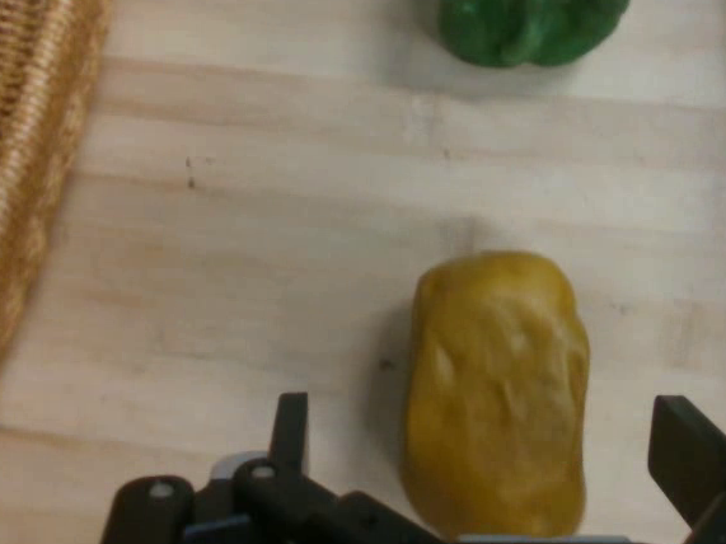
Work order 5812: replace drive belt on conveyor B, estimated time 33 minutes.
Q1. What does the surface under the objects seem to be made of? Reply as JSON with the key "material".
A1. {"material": "wood"}

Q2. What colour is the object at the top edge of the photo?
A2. Dark green

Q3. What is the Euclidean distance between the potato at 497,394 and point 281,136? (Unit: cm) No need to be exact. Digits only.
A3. 13

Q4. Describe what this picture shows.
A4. A robot gripper is positioned around a lumpy yellow-brown object like a potato on a pale wooden surface, with a green object at the top and part of a woven basket at the left.

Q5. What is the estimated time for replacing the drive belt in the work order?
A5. The estimated time is 33 minutes.

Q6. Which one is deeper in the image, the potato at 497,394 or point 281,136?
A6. point 281,136

